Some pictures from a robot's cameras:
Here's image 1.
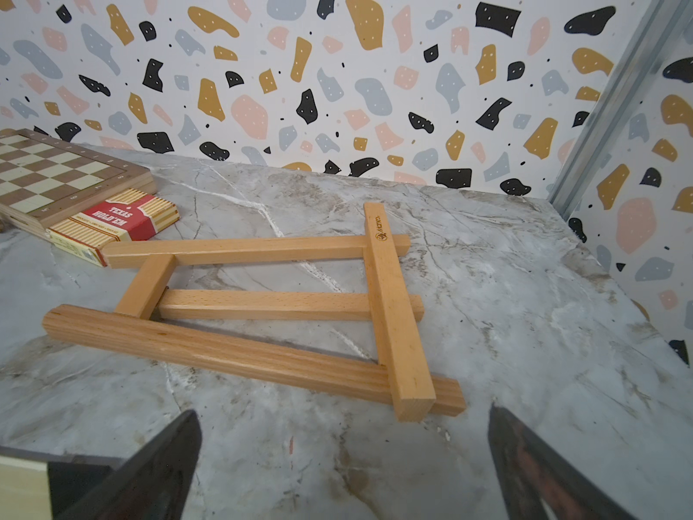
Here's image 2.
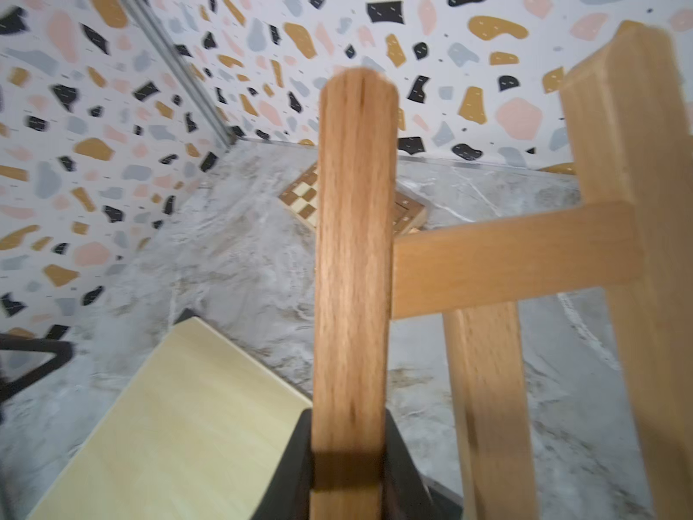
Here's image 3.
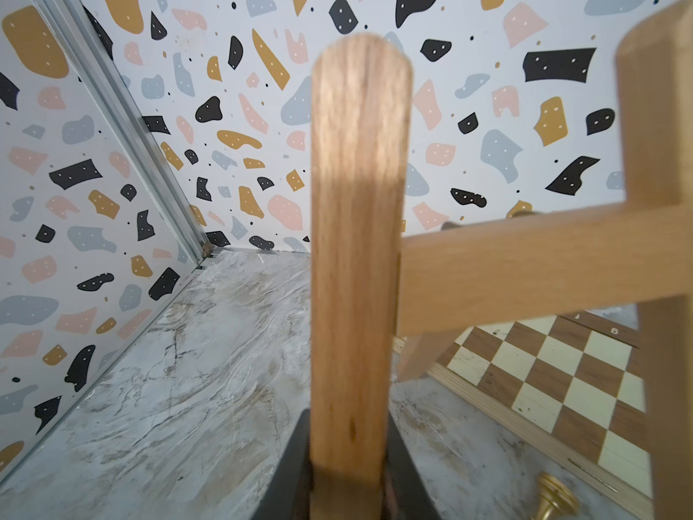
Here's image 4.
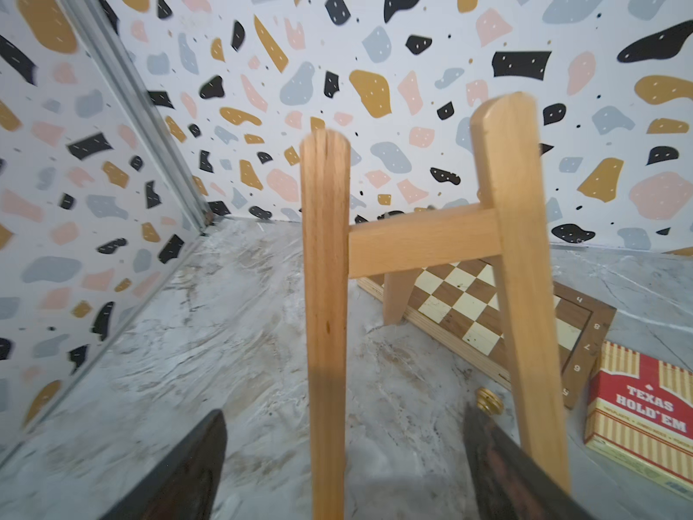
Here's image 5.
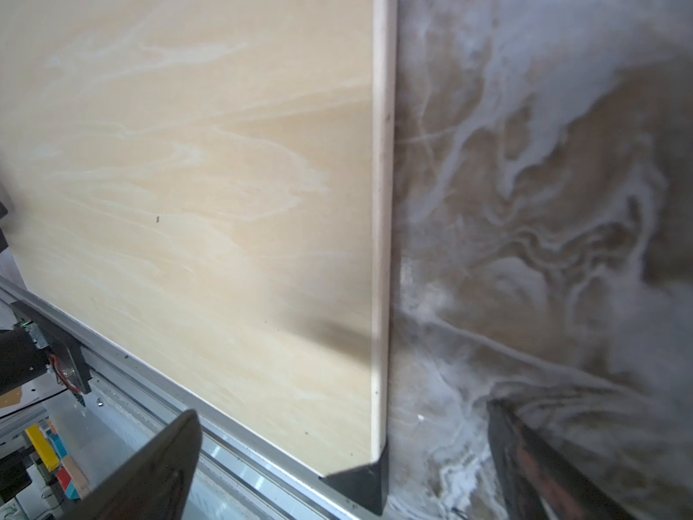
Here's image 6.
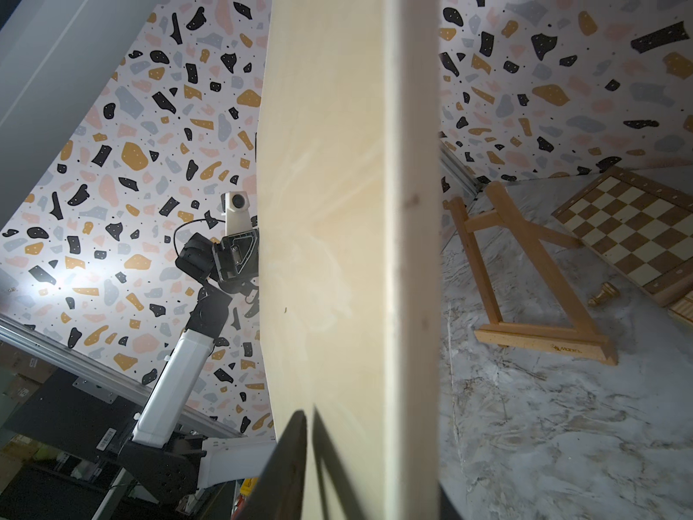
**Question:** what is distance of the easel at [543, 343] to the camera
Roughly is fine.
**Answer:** 42 centimeters

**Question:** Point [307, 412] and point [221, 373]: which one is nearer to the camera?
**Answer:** Point [307, 412]

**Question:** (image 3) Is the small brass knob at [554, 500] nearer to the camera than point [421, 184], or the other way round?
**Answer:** The small brass knob at [554, 500]

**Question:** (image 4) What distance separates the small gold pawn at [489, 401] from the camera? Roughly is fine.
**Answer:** 25 centimeters

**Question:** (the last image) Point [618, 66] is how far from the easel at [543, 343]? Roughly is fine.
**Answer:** 39 centimeters

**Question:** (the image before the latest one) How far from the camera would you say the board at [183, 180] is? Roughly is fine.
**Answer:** 13 centimeters

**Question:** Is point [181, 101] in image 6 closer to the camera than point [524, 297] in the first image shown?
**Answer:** No

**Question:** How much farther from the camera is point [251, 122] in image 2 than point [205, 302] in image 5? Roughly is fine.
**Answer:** 55 centimeters

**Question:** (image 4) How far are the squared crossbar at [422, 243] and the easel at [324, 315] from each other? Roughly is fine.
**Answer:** 5 centimeters

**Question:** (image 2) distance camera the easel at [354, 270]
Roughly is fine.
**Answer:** 7 centimeters

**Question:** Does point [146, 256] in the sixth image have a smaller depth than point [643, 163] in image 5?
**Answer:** No

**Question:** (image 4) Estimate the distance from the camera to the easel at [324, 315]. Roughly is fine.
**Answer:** 13 centimeters

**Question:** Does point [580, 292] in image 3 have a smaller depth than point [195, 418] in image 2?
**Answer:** Yes

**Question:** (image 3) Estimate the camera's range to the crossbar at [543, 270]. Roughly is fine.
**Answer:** 6 centimeters

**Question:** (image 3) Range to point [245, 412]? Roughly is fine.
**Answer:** 28 centimeters

